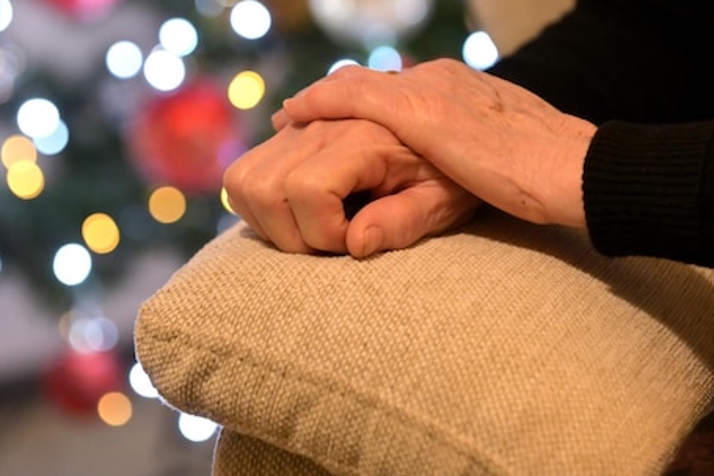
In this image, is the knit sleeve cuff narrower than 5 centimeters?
no
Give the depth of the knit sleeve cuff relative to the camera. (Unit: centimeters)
103.1
